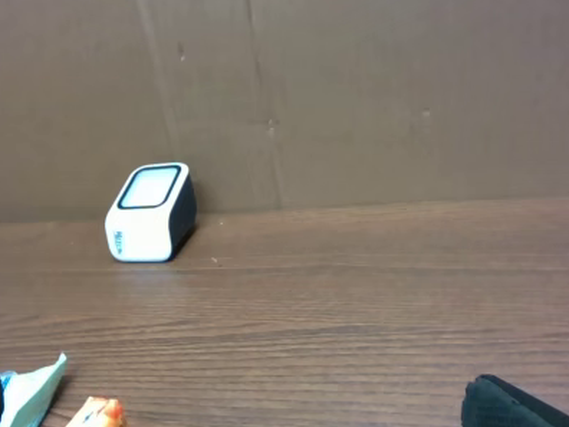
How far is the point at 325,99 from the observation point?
585mm

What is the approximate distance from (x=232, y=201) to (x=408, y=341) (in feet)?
1.197

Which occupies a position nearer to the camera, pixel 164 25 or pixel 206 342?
pixel 206 342

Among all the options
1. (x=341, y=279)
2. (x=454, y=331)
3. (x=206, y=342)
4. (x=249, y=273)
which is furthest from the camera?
(x=249, y=273)

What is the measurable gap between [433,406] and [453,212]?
0.305 meters

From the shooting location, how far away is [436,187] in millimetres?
602

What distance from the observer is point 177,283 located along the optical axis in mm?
507

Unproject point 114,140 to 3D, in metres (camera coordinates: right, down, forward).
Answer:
(-0.254, -0.109, 0.676)

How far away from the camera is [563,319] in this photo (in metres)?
0.376

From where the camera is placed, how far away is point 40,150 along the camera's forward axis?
71.4 cm

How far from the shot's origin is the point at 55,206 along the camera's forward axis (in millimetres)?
756

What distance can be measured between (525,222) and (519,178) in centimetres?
7.3

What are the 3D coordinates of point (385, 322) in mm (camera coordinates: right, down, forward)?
(85, 93, 402)

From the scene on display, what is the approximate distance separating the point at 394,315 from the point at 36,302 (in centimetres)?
39.5

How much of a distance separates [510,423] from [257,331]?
1.130 ft

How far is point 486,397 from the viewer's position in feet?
0.294

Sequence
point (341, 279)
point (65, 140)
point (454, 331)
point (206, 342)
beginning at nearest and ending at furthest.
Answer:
point (454, 331)
point (206, 342)
point (341, 279)
point (65, 140)

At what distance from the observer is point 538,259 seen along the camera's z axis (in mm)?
458

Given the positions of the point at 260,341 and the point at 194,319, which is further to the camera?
the point at 194,319

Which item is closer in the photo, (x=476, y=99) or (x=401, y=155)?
(x=476, y=99)

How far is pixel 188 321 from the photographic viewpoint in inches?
17.33

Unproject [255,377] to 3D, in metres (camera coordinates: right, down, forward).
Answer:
(-0.023, 0.128, 0.360)

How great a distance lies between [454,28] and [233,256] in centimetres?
35.0
